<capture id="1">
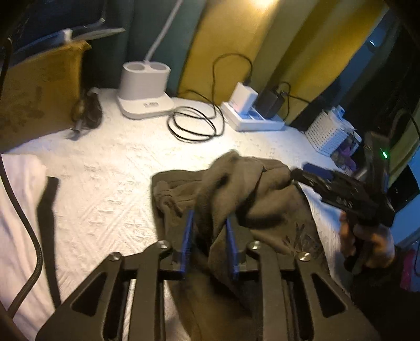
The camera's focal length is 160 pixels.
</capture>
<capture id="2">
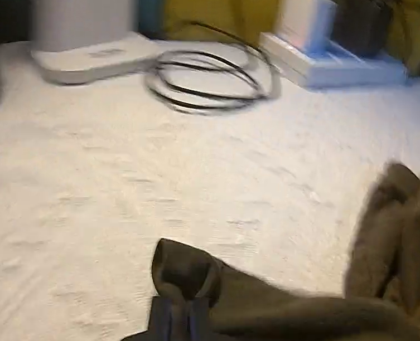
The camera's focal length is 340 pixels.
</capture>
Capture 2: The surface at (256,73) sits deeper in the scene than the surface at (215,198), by 13 cm.
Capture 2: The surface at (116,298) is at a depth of 13 cm.
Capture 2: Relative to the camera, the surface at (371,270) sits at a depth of 14 cm.
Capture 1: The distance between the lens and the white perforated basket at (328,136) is 39 cm.
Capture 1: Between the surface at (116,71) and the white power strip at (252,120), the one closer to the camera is the surface at (116,71).
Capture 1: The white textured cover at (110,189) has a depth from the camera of 16 cm.
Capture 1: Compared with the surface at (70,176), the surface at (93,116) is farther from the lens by 5 cm.
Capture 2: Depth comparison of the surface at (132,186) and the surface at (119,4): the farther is the surface at (119,4).
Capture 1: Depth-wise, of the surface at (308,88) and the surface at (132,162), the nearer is the surface at (132,162).
